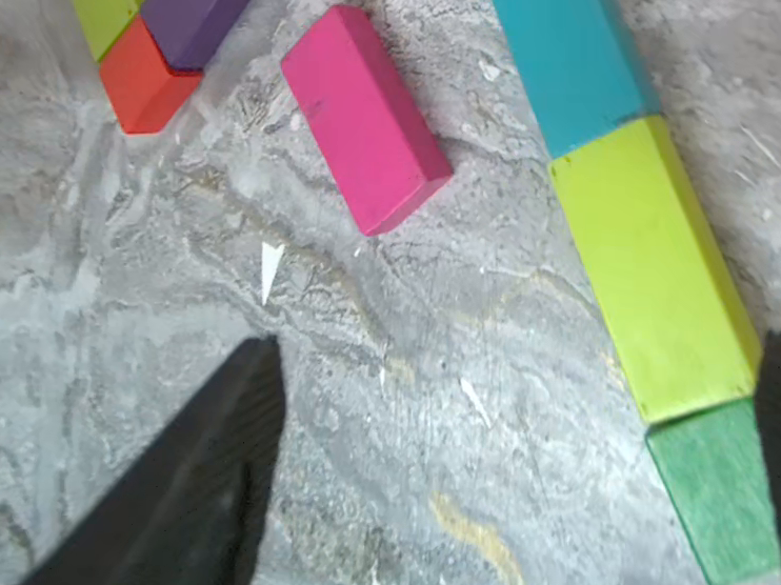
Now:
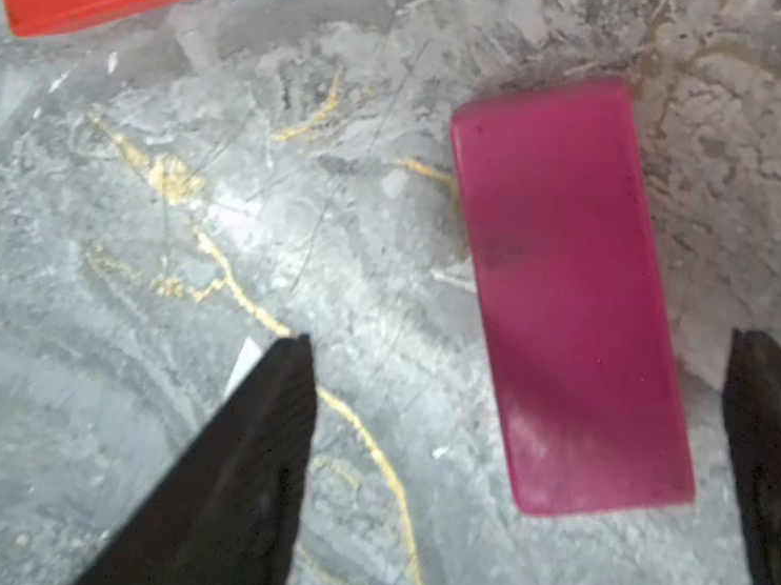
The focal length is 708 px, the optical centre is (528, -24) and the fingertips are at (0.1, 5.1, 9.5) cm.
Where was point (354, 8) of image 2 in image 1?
[255, 50]
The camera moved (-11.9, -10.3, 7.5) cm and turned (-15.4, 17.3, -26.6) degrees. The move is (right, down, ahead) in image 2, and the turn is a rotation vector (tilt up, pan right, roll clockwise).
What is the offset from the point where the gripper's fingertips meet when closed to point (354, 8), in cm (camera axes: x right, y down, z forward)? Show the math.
Same point in image 1: (255, 50)
Lens distortion: small
With the camera's turn undone = (255, 50) rotated by (15.4, -17.3, 26.6) degrees = (1, -360)
Disparity in y = -360 − 8 = -368 px
Pixels from centre = -360 − (-24) = -336 px
Depth = (focal length × move down − pixels from centre × move ahead) / disparity = (708 × (-10.3) − (-336) × 7.5) / (-368) = (-7292.4 − (-2520)) / (-368) = -4772.4 / (-368) = 13.0 cm
Right of the camera = (x − centre x) × depth / focal length = (354 − 528) × 13.0 / 708 = -3.2 cm
Down from the camera = (y − centre y) × depth / focal length = (8 − (-24)) × 13.0 / 708 = 0.6 cm
From the fingertips = (right, down, depth) − fingertips = (-3.2, 0.6, 13.0) − (0.1, 5.1, 9.5) = (-3.3, -4.5, 3.5) cm
Would the fingertips close on that exact spot? no
